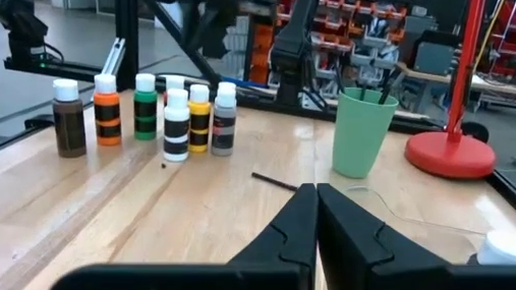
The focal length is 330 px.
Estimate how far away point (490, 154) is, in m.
0.566
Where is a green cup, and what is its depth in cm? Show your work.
Location: (363, 133)
Edges: (358, 178), (370, 90)
Span in pixels = sqrt((370 - 358)^2 + (178 - 90)^2) = 89 px
Actual span ≈ 13.9 cm
Depth = focal length * actual span / span in pixels = 330 * 13.9 / 89 = 51.5 cm
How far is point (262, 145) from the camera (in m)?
0.569
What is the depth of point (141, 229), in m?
0.338
